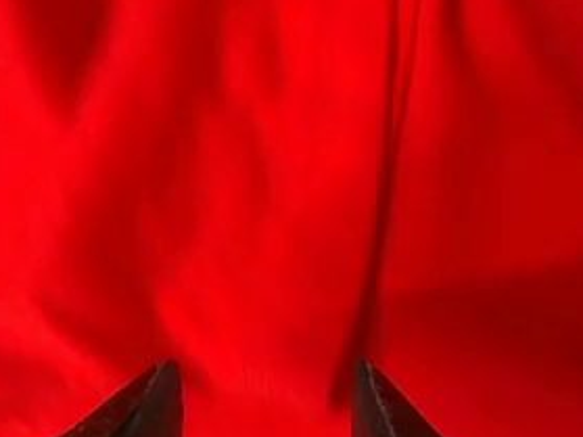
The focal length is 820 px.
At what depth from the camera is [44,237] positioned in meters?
0.214

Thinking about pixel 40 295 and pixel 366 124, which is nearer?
pixel 366 124

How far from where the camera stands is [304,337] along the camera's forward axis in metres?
0.185

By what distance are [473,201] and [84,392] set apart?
0.119 m

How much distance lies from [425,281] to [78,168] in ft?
0.296

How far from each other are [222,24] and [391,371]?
8.4cm

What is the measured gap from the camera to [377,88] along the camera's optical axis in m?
0.168

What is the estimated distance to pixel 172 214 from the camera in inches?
7.85

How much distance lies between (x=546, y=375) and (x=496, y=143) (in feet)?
0.154

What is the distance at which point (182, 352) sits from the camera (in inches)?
7.99

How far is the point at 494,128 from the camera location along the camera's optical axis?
160mm

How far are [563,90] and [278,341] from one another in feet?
0.268

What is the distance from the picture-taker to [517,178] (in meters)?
0.160

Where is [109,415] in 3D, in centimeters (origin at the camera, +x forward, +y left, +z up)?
(11.5, 2.6, -2.8)

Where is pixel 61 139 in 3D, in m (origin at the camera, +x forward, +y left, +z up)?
(0.207, 0.057, 0.020)

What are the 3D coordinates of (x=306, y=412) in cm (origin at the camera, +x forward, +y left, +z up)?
(19.0, -0.3, -4.6)

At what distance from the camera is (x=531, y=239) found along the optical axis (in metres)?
0.160

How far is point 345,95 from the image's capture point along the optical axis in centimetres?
17.1

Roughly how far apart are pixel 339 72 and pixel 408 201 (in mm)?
30
